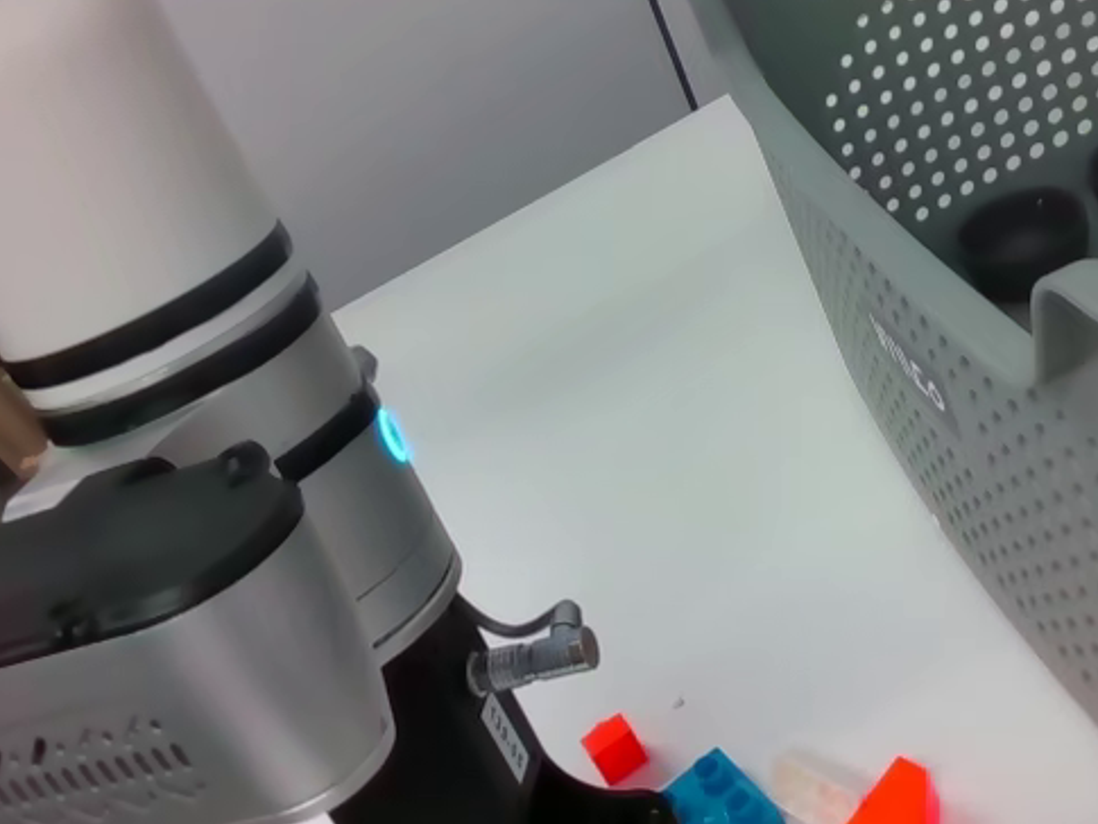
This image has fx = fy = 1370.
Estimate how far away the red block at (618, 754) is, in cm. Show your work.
Physical span ≈ 1.9 cm
Edge pixels: (598, 723), (631, 774)
Span in the image = √((631 - 598)² + (774 - 723)²) = 61 px
Depth = focal length × physical span / span in the image = 1370 × 1.9 / 61 = 42.7 cm
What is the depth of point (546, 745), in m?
0.46
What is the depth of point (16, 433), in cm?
252.2
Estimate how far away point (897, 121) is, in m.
0.52
